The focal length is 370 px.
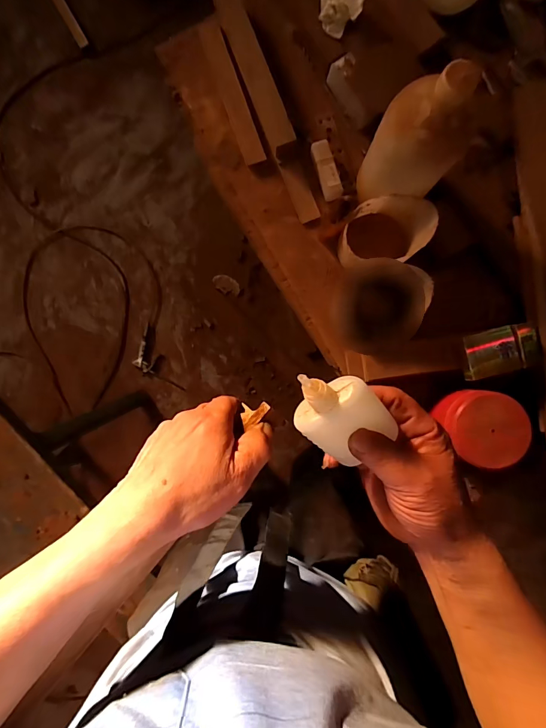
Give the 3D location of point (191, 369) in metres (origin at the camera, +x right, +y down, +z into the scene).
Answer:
(-0.276, 0.017, 1.245)

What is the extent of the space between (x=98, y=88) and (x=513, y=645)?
1.615 metres

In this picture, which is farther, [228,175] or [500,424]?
[228,175]

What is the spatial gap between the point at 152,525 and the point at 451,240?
0.498 meters

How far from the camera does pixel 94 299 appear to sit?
1.240m

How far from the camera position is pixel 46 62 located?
1203 mm

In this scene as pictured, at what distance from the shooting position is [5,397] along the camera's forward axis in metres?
1.225

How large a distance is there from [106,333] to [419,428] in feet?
3.912

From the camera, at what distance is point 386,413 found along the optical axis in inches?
9.92

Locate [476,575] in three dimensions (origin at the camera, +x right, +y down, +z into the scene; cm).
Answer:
(13.8, 14.3, 24.9)

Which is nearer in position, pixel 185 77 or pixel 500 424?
pixel 500 424

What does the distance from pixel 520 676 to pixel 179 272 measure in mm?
1204

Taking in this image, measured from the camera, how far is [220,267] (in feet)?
3.977

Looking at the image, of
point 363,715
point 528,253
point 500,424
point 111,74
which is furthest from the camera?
point 111,74

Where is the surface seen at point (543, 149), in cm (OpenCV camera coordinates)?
(35.7, -28.2, 48.6)

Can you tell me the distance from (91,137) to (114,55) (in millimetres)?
264

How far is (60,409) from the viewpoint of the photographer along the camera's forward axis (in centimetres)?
122.4

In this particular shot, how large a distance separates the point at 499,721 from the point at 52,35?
183.2 cm

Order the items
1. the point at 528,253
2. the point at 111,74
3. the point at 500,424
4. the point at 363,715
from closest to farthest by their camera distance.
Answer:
the point at 363,715
the point at 500,424
the point at 528,253
the point at 111,74

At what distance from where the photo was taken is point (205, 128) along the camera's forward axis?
0.538 metres

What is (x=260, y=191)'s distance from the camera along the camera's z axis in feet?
1.774

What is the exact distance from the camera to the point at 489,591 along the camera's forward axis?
0.250m

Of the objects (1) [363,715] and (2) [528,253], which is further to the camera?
(2) [528,253]
